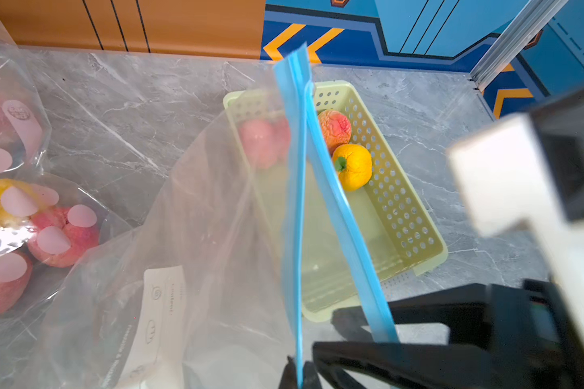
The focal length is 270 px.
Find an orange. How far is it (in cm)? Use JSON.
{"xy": [351, 158], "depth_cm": 40.4}
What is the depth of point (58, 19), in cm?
41.8
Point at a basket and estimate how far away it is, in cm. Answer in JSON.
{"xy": [405, 243], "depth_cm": 41.0}
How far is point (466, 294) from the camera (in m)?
0.130
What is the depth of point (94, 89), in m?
0.409
